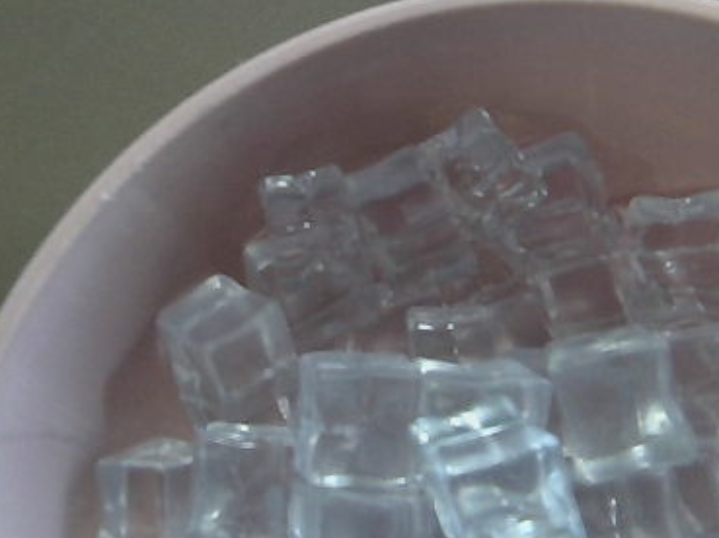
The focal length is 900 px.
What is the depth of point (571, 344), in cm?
18.5
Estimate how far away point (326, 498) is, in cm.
17.4
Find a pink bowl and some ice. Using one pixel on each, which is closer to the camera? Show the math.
Pink bowl: at (694, 90), depth ≈ 16.5 cm
Ice: at (227, 342), depth ≈ 19.2 cm
Depths: 16.5 < 19.2
Answer: pink bowl
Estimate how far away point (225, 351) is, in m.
0.192
